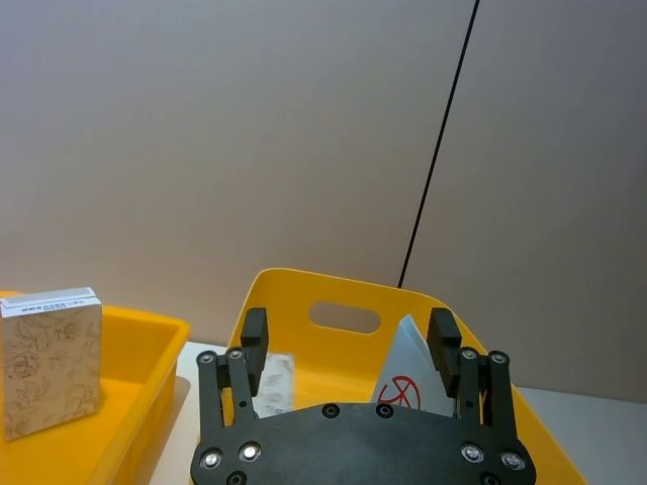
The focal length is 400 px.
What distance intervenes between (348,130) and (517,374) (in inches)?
15.01

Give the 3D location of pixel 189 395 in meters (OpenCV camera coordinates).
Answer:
(-0.130, 0.147, 0.378)

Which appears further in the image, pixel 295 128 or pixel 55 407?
pixel 295 128

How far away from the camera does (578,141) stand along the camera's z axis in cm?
42.9

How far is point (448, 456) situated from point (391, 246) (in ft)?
1.153

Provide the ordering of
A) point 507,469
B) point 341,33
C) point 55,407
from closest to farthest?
1. point 507,469
2. point 55,407
3. point 341,33

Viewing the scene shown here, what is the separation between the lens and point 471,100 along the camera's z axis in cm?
41.0

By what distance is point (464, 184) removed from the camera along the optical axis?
436 millimetres

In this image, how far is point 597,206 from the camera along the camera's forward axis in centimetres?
45.2

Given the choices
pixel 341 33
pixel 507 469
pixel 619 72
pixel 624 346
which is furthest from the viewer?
pixel 624 346

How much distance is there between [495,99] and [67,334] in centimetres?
44.4

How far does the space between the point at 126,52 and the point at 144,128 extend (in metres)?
0.071

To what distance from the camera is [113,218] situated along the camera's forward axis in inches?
16.51

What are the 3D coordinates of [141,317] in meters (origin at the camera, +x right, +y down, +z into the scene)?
(-0.166, 0.068, 0.357)

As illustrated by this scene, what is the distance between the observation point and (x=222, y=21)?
37.2 centimetres

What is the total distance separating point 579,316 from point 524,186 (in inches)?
7.56

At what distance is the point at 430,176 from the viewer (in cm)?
43.2

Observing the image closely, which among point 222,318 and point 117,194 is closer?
point 117,194

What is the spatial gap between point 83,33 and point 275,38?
0.582ft

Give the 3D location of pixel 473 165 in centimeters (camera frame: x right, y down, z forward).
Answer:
(16.1, -8.4, 43.0)

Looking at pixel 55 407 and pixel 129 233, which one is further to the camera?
pixel 129 233

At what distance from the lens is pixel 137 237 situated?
0.428 m

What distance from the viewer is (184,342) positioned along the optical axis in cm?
33.7
